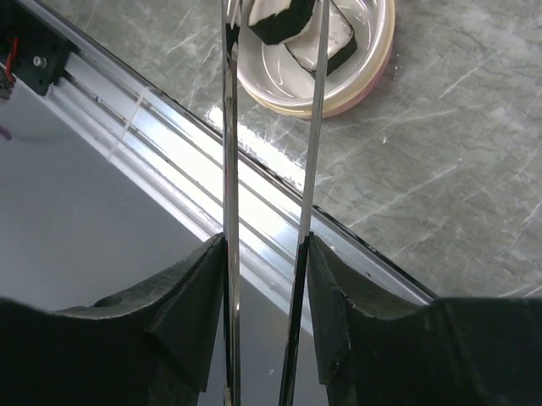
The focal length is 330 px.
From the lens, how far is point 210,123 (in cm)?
30.8

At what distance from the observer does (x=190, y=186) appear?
12.63 inches

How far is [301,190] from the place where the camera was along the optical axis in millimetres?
285

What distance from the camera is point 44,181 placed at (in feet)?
1.266

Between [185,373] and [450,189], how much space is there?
0.227 m

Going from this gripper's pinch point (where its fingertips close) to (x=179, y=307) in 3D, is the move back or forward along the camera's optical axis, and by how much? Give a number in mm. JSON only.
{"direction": "back", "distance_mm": 69}

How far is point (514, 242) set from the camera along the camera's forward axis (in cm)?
23.6

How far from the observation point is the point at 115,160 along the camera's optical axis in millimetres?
348

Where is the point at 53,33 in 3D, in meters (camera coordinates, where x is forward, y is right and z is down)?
(0.349, -0.236, -0.177)

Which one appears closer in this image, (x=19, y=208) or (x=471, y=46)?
(x=471, y=46)

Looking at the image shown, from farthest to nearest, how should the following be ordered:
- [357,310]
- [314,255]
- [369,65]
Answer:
[369,65], [314,255], [357,310]

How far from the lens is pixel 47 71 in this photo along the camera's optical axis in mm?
357

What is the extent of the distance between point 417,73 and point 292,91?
0.306ft

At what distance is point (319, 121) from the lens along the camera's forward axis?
9.66 inches

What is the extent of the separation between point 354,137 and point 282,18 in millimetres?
104

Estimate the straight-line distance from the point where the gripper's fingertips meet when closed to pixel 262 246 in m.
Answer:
0.153

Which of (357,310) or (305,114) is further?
(305,114)

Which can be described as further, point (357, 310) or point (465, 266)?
point (465, 266)

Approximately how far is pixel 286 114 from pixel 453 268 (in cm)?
17.1

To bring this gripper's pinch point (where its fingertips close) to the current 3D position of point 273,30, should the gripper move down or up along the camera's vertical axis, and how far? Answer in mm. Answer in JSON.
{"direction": "up", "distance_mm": 132}

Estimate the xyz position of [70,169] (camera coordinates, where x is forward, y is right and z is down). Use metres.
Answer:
(0.370, -0.231, -0.035)

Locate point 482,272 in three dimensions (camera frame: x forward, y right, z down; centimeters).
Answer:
(24.5, 15.2, 5.3)

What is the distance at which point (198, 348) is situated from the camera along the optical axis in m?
0.099

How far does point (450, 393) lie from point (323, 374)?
0.224ft

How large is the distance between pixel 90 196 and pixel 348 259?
284mm

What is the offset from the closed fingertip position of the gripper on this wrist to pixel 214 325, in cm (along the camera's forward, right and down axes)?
(-2.6, -1.8, 2.7)

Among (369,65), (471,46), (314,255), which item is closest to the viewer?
(314,255)
